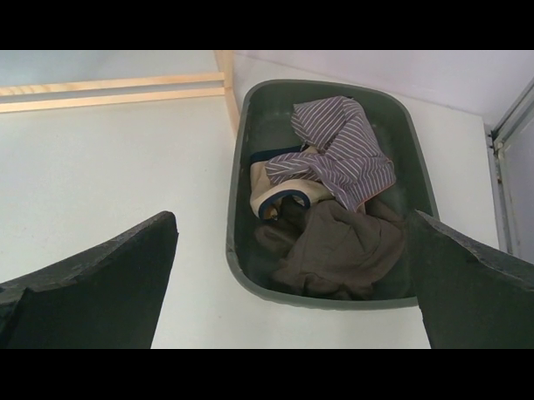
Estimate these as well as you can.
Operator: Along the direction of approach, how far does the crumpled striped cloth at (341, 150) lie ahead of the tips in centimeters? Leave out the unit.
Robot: 24.2
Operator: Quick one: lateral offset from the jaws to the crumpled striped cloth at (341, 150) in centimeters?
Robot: right: 6.0
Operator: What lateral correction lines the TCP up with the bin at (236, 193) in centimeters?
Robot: left: 6.5
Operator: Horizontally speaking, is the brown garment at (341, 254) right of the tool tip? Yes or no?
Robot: yes
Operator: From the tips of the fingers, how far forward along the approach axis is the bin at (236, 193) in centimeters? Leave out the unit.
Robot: 17.6
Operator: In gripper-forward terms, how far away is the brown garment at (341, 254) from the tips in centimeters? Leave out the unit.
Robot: 11.5
